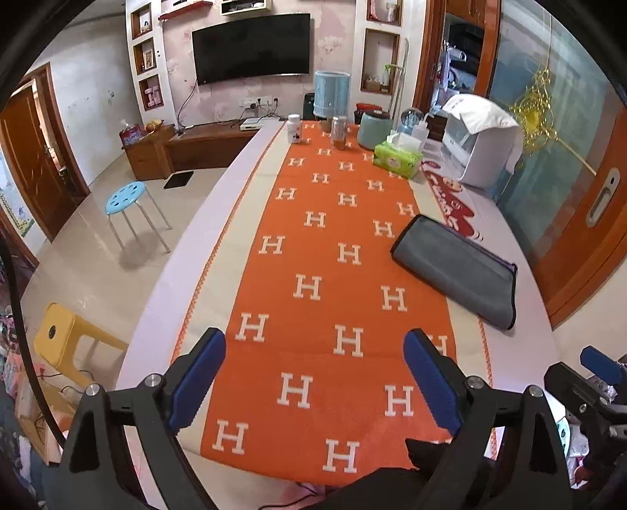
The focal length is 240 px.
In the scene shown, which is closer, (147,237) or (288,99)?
(147,237)

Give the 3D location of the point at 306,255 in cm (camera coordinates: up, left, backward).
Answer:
(1.9, 1.1, -44.8)

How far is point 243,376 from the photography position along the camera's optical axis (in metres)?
0.306

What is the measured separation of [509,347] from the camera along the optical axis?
321 mm

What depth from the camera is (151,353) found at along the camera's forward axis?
1.023ft

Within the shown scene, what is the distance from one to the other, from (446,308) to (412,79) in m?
1.963

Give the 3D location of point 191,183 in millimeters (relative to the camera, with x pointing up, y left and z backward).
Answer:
(762, 1112, -1943)

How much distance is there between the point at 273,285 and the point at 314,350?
0.134 m

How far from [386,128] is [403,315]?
623 mm

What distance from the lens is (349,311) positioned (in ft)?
1.237

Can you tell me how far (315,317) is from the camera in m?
0.368

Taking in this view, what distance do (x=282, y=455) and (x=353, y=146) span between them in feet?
2.817

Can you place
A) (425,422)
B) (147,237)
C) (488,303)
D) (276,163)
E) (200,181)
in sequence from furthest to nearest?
(200,181) → (147,237) → (276,163) → (488,303) → (425,422)

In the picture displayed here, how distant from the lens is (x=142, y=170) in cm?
195.4

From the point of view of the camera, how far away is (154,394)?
0.198ft

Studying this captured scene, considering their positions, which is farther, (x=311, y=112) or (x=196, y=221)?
(x=311, y=112)

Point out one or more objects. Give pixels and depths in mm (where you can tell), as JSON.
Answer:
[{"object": "green tissue pack", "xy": [397, 159], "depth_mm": 617}, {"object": "grey towel", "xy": [458, 270], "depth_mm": 418}, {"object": "white bottle", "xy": [294, 128], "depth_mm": 720}, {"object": "orange H-patterned runner", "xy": [325, 274], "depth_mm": 421}, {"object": "white appliance", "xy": [482, 145], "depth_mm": 521}, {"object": "yellow stool", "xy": [66, 337]}]

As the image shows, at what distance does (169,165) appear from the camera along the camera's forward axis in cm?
201.8
